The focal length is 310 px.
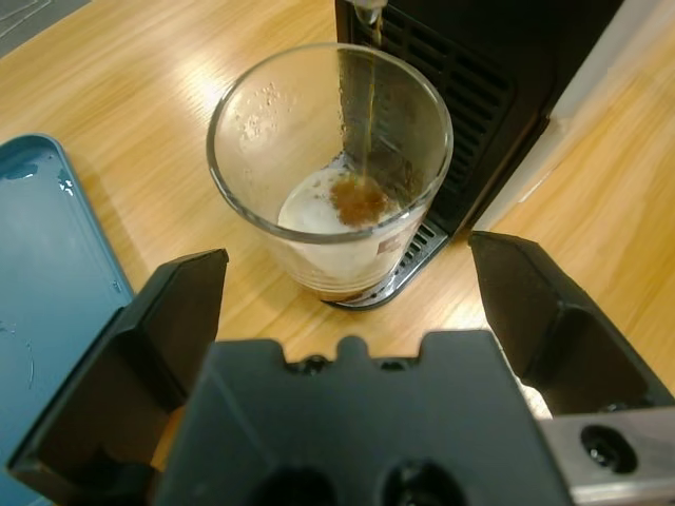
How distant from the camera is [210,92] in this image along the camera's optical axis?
244mm

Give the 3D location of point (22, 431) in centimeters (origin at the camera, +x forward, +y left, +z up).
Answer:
(16.4, 17.6, -8.7)

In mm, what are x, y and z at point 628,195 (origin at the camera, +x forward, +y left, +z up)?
(207, -190, 52)

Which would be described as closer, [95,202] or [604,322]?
[604,322]

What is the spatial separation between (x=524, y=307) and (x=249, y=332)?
0.472 feet

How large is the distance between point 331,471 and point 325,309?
14.5 centimetres

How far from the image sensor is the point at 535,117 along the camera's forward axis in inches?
3.81

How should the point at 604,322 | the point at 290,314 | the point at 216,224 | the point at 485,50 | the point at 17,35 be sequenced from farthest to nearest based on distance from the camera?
the point at 17,35
the point at 216,224
the point at 290,314
the point at 485,50
the point at 604,322

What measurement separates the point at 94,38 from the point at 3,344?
0.875ft

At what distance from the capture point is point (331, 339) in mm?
179

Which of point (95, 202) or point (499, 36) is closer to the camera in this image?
point (499, 36)

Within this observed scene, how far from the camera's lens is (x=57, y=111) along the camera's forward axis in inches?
9.48

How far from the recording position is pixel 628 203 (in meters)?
0.205

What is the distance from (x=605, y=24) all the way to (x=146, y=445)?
0.476 feet

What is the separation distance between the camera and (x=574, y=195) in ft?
0.681

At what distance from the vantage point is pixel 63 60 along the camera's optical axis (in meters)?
0.260

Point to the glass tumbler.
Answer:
(329, 169)

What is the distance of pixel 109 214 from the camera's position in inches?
8.24
